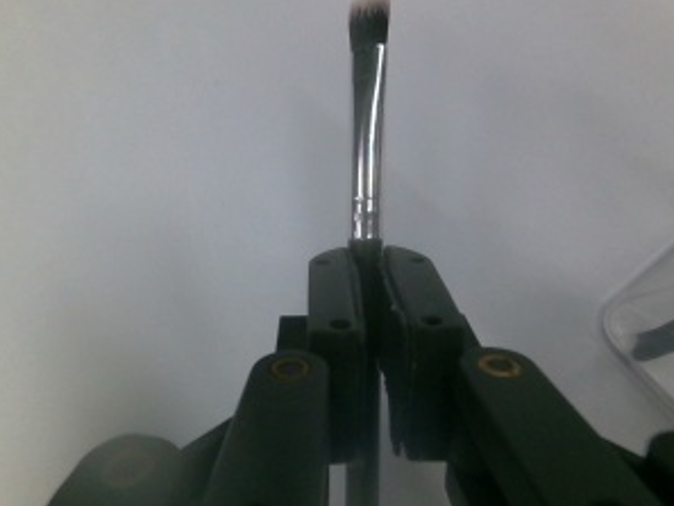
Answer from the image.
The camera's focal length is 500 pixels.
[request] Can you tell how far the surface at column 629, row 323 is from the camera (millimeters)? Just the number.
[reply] 131
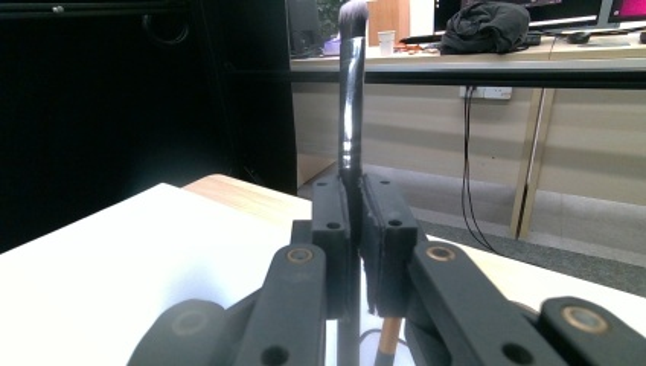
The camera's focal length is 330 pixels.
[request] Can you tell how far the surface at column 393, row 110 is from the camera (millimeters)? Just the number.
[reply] 1426
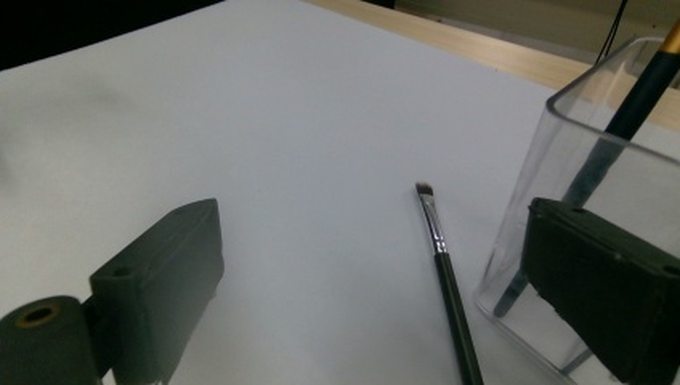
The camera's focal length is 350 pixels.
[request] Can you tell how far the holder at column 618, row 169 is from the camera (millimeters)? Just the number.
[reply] 80
